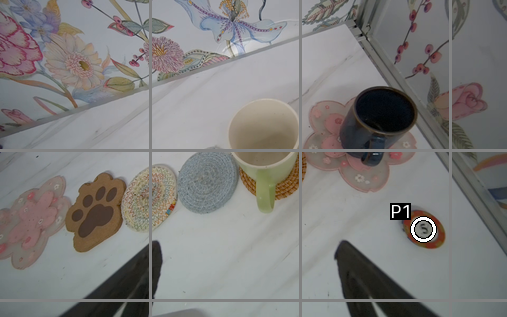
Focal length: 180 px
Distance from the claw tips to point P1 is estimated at 24.5 cm.
